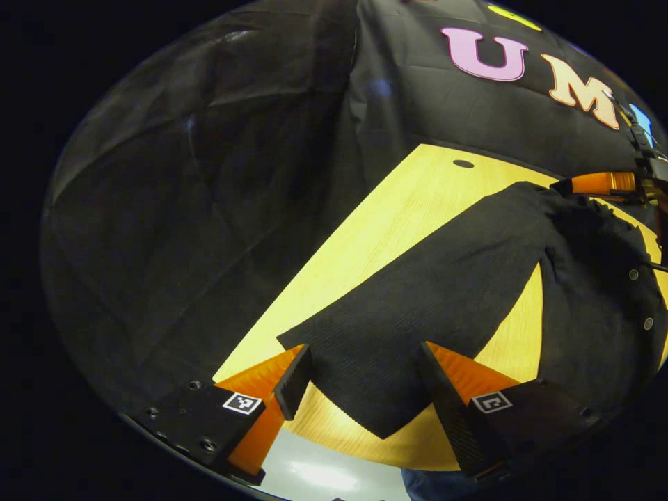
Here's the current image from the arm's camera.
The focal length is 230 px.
- checking depth order, the spot at 442,359 or the spot at 328,254 nearer the camera?
- The spot at 442,359
- how far between the spot at 270,234 and the spot at 470,164
- 49.8 cm
- Which sits closer to the camera, the spot at 327,166 or the spot at 470,164, in this frame?
- The spot at 470,164
- Let me know the depth of the spot at 211,254.
- 36.2 cm
- In the actual world, the spot at 442,359 is how far from the spot at 327,166?
- 67.0 cm
- i need the depth for the spot at 507,163
- 40.8 cm
- Can you tell how far the spot at 270,234 is from the camera?
- 49.0 cm
